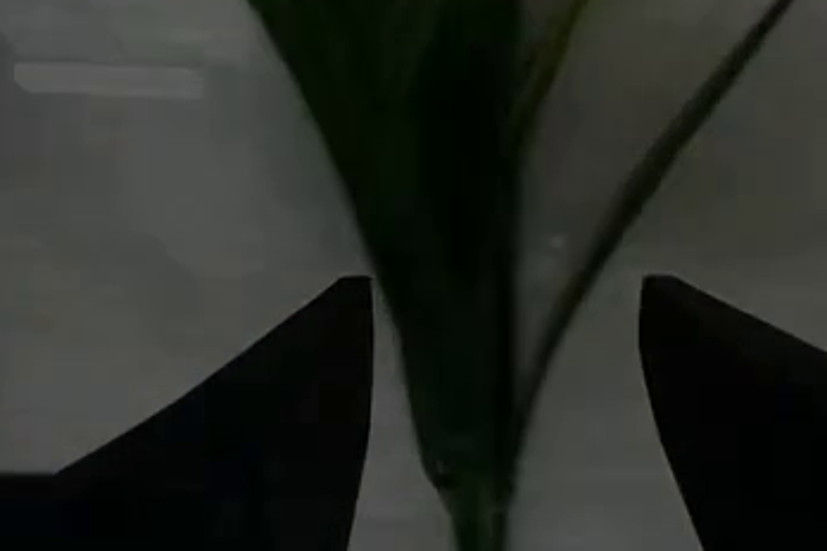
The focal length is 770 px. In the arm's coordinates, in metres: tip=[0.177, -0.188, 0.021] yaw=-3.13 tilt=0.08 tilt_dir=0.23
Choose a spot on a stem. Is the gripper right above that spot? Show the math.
Stem: at (647, 176)
Spot straight below the gripper: (508, 228)
Gap right in the image ≈ 0.023 m
Gap up in the image ≈ 0.010 m
Image right, in the arm's axes = (cos(yaw), sin(yaw)) = (cos(-3.13), sin(-3.13)) = (-1.000, -0.012)
Image up, in the arm's axes = (-sin(yaw), cos(yaw)) = (0.012, -1.000)
Move = gap right × image right + gap up × image up = 0.023 × (-1.000, -0.012) + 0.010 × (0.012, -1.000) = (-0.023, -0.010) m
New position = tip + move = (0.177, -0.188) + (-0.023, -0.010) = (0.154, -0.198) m
Distance to move = √((-0.023)² + (-0.010)²) = 0.025 m
Lined up (within 0.02 m)? 0.025 ≥ 0.02, so no
